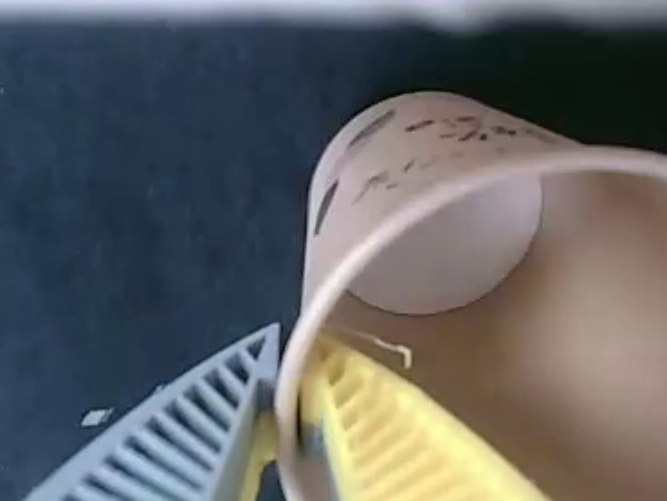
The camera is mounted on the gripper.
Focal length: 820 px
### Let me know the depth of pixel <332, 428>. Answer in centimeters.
11.0 centimeters

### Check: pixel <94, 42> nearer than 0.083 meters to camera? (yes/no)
no

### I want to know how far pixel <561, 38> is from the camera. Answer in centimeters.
19.3 centimeters

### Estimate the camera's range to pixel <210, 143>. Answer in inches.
7.8 inches

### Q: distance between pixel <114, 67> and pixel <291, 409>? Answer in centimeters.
11.0 centimeters

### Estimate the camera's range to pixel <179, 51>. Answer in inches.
7.6 inches

